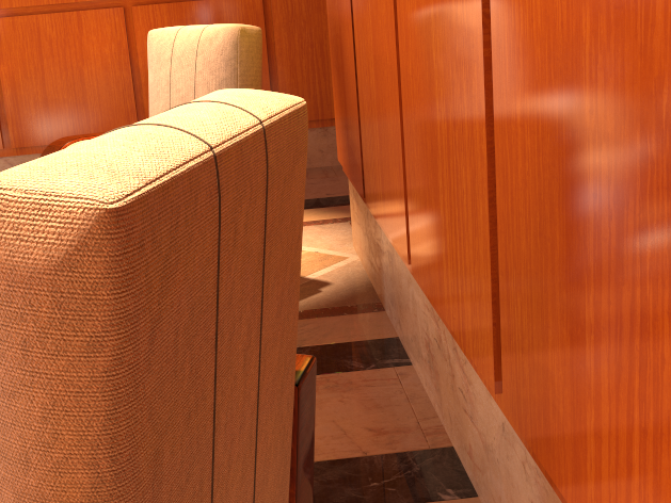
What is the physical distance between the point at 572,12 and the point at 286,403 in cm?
57

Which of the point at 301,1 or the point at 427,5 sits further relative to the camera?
the point at 301,1

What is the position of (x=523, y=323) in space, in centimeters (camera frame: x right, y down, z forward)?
(28, 11, 141)

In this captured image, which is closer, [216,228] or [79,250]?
[79,250]

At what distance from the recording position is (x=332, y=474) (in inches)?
84.5

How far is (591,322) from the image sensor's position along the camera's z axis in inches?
44.2

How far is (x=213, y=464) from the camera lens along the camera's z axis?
35.0 inches

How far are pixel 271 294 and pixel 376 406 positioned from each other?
1498mm

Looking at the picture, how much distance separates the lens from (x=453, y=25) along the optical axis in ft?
5.39

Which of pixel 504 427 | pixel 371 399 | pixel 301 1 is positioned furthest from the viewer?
pixel 301 1

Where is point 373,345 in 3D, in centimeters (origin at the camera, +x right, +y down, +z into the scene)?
(12, 29, 288)

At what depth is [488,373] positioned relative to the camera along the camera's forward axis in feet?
5.45

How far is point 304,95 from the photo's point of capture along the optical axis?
5.59 metres

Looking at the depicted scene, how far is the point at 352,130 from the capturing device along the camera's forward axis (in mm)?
3270

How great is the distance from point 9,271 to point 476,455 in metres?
1.51

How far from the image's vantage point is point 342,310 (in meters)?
3.21

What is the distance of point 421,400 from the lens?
8.17 feet

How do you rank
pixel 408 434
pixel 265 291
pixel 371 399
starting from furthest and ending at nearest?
pixel 371 399 → pixel 408 434 → pixel 265 291

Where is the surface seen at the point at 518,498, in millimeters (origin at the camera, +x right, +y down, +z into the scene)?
(322, 434, 1688)

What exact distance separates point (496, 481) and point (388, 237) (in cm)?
109

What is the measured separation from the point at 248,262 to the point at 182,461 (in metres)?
0.21

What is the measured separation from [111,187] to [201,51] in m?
2.80

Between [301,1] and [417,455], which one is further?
[301,1]
